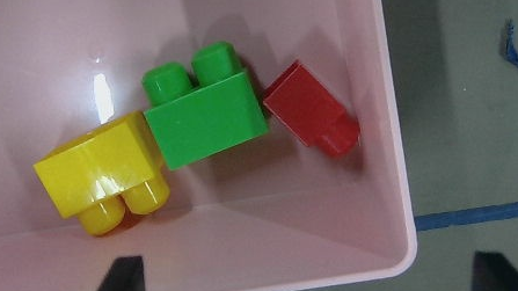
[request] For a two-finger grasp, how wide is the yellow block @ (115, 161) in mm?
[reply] around 69 millimetres
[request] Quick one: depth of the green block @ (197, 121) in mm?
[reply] around 310 millimetres
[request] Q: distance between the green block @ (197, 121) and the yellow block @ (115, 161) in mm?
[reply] around 55 millimetres
